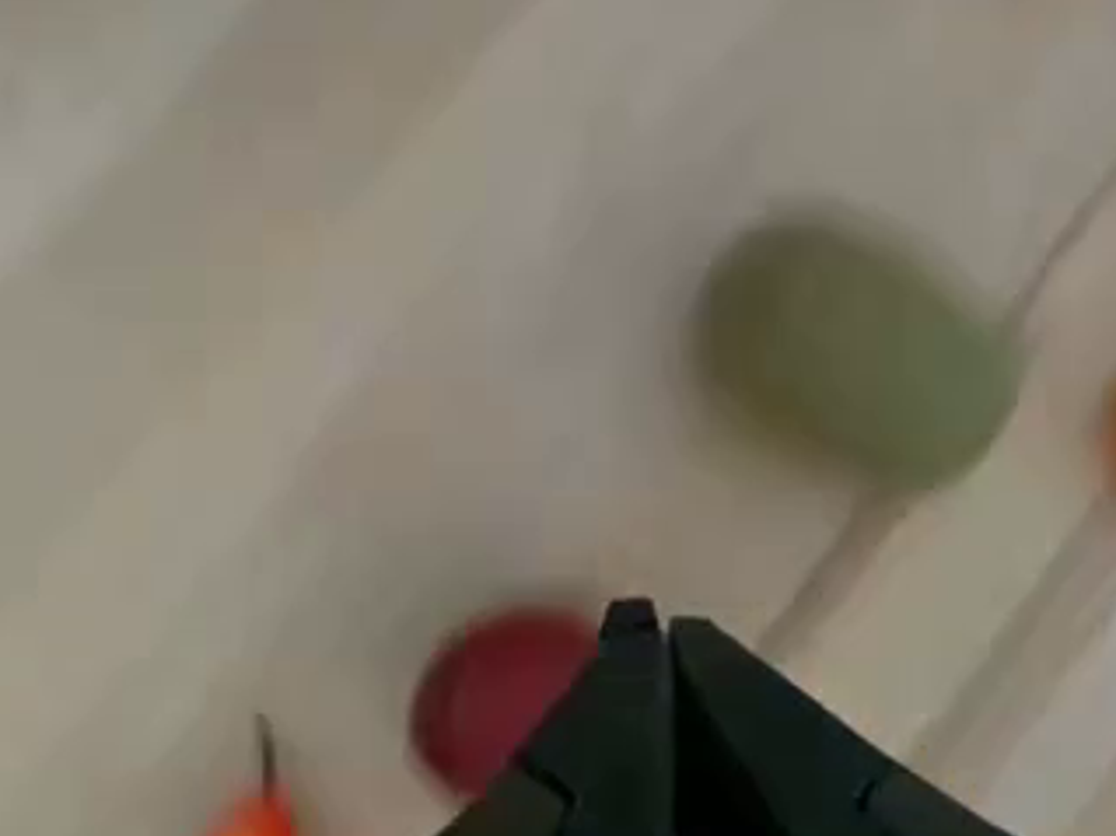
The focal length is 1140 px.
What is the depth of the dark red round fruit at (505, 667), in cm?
23.4
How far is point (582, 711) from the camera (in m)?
0.083
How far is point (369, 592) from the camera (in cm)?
25.5
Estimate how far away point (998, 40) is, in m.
0.286
